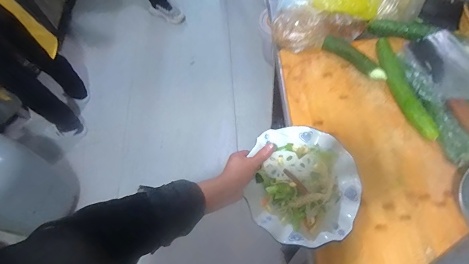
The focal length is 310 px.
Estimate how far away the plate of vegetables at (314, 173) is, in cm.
54.7
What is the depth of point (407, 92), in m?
0.648
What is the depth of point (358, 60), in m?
0.698
